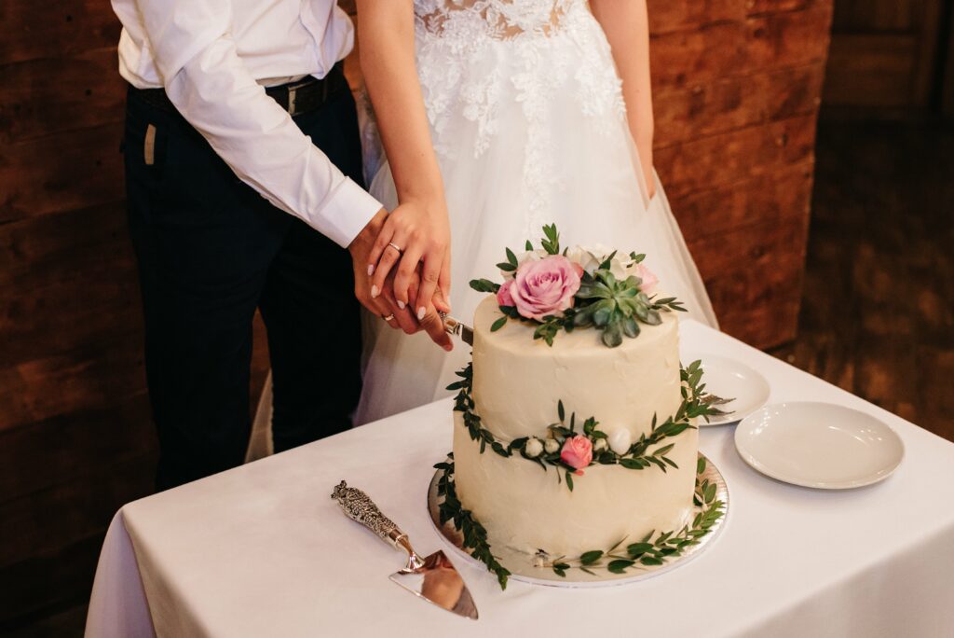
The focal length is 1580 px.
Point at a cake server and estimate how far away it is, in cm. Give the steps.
Pixel: (417, 568)
Edge pixels: (336, 486), (476, 618)
Apparent size = sqrt((476 - 336)^2 + (618 - 486)^2) = 192 px
True size: about 19.4 cm
Distance from the camera = focal length * true size / apparent size = 1580 * 19.4 / 192 = 159.6 cm
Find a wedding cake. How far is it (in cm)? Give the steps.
Pixel: (577, 412)
Edge pixels: (573, 564), (577, 249)
Apparent size = sqrt((577 - 573)^2 + (564 - 249)^2) = 315 px
True size: about 31.5 cm
Distance from the camera = focal length * true size / apparent size = 1580 * 31.5 / 315 = 158.0 cm
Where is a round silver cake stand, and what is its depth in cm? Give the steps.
Pixel: (579, 575)
Edge pixels: (453, 550), (716, 535)
Apparent size = sqrt((716 - 453)^2 + (550 - 535)^2) = 263 px
True size: about 26.5 cm
Distance from the camera = focal length * true size / apparent size = 1580 * 26.5 / 263 = 159.2 cm
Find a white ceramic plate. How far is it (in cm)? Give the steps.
Pixel: (820, 446)
Edge pixels: (736, 436), (904, 455)
Apparent size = sqrt((904 - 736)^2 + (455 - 436)^2) = 169 px
True size: about 18.9 cm
Distance from the camera = focal length * true size / apparent size = 1580 * 18.9 / 169 = 176.7 cm
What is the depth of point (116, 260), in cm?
262.3
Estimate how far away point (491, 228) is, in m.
2.27
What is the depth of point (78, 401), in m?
2.68
